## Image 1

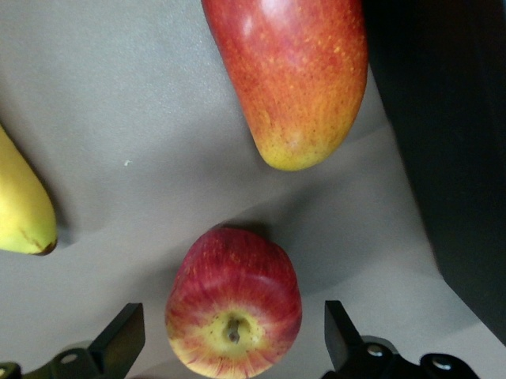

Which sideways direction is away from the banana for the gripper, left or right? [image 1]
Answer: right
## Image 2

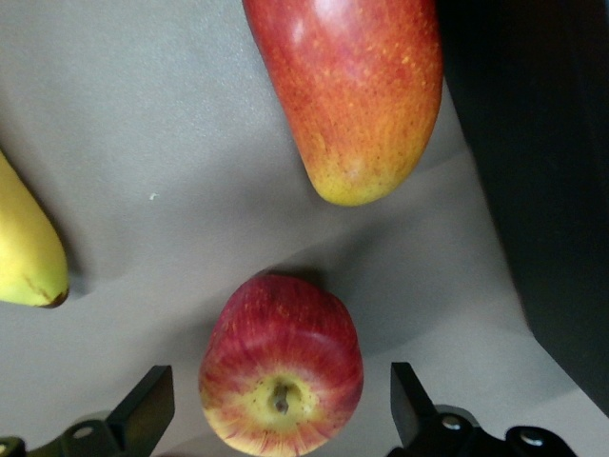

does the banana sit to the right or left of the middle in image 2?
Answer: left
